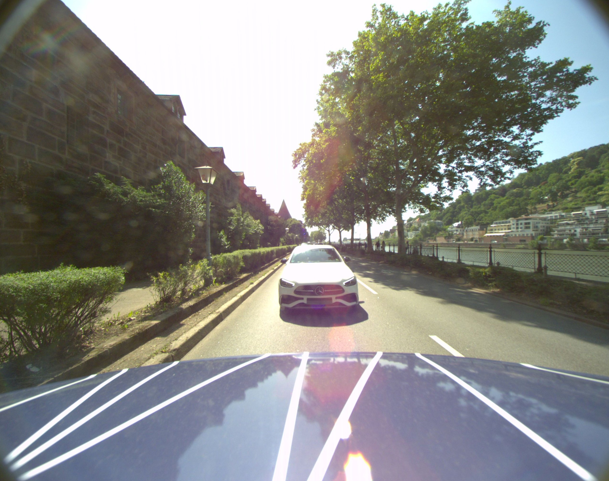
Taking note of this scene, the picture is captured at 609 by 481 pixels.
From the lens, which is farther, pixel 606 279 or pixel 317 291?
pixel 606 279

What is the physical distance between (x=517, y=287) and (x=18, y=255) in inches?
544

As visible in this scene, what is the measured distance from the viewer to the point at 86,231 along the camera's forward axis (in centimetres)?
707

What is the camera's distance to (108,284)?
2712mm

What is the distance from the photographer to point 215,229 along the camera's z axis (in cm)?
1626

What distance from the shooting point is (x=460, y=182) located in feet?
63.1

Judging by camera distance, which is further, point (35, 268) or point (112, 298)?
point (35, 268)

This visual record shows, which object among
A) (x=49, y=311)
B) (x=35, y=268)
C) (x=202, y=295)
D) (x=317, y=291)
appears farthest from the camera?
(x=35, y=268)

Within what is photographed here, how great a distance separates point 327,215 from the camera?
55474 millimetres

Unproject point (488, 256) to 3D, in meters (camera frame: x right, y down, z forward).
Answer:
(10.35, 0.92, 12.05)

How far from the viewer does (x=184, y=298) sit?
468cm

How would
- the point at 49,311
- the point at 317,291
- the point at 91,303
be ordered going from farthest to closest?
the point at 317,291 → the point at 91,303 → the point at 49,311

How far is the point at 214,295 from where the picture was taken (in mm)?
5518

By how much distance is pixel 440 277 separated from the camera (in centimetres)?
956

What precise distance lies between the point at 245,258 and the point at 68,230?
5354mm

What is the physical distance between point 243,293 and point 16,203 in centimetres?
641

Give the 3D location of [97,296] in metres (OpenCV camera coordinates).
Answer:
(-2.43, 0.65, 2.56)

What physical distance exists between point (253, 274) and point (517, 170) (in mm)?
19160

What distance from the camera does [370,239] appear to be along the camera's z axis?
2861 cm

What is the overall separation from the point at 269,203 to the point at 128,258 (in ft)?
166

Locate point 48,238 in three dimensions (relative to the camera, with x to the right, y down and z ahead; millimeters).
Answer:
(-7733, -53, 6646)

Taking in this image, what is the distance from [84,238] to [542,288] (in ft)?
43.5
